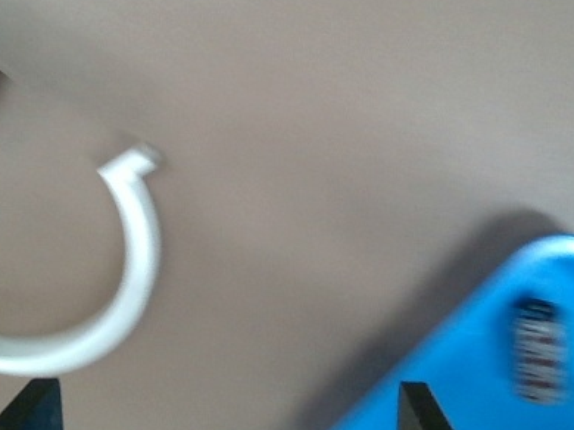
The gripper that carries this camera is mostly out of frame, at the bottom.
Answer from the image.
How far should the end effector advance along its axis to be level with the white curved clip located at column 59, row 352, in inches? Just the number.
7.1
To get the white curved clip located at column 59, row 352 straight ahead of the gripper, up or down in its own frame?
down
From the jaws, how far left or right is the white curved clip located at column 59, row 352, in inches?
left: 4.6
